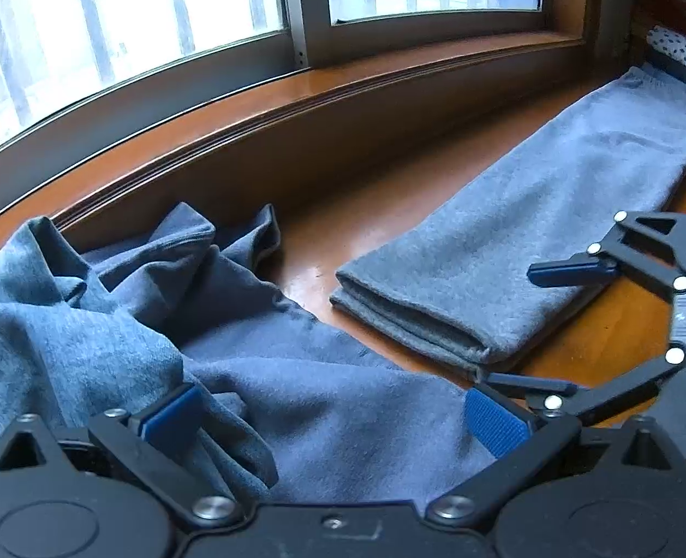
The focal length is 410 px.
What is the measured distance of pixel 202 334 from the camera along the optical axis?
0.836ft

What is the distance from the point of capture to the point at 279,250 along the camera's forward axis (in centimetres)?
32.7

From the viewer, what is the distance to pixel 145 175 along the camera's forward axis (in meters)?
0.287

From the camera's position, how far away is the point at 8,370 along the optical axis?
0.101m

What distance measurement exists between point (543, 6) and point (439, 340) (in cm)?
93.2

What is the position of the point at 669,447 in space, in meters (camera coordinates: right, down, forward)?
(0.076, 0.038, 0.066)

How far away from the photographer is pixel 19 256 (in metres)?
0.134

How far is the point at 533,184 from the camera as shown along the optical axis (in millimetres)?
342

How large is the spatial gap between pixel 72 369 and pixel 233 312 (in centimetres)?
15.8

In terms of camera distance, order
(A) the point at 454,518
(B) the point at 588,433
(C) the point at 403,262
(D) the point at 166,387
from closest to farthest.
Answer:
(A) the point at 454,518, (B) the point at 588,433, (D) the point at 166,387, (C) the point at 403,262

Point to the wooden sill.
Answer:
(324,224)

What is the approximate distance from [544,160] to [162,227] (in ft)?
1.222

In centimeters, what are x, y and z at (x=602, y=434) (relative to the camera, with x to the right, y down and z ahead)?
(6.5, 3.8, 8.2)

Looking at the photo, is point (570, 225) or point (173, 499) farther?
point (570, 225)

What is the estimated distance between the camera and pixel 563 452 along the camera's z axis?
77 millimetres

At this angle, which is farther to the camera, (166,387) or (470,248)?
(470,248)

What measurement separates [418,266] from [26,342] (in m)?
0.237

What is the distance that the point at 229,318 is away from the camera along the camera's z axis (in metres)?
0.262
